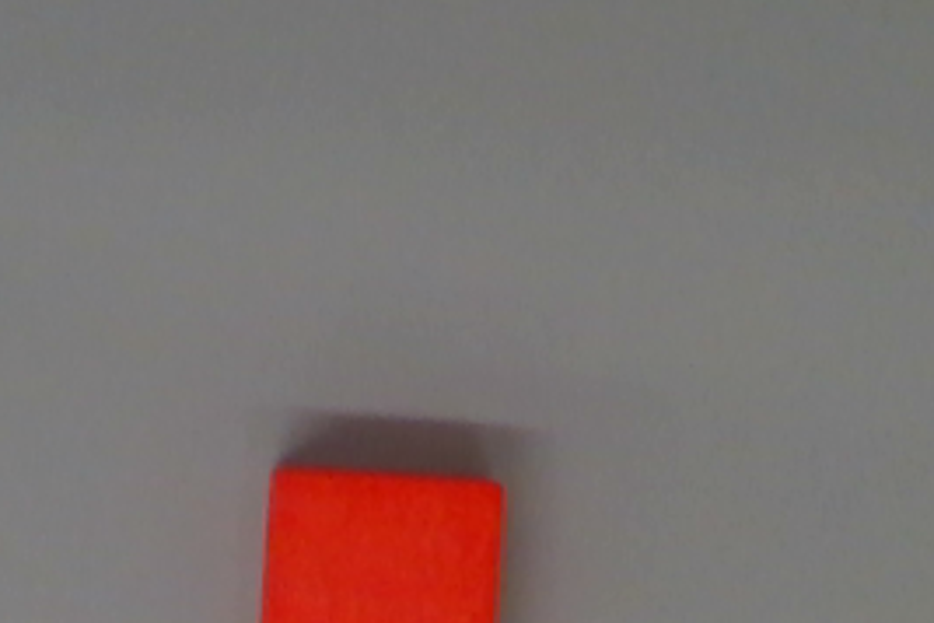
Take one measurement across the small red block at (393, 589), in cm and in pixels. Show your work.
Actual size ≈ 4.3 cm
Edge pixels: (266, 581), (493, 596)
Apparent size = √((493 − 266)² + (596 − 581)²) = 227 px
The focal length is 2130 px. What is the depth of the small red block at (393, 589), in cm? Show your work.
Depth = focal length × actual size ÷ apparent size = 2130 × 4.3 ÷ 227 = 40.3 cm
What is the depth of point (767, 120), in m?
0.421
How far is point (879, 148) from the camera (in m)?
0.421
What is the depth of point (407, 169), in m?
0.420
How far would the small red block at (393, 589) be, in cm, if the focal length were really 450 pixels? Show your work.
Depth = focal length × actual size ÷ apparent size = 450 × 4.3 ÷ 227 = 8.5 cm
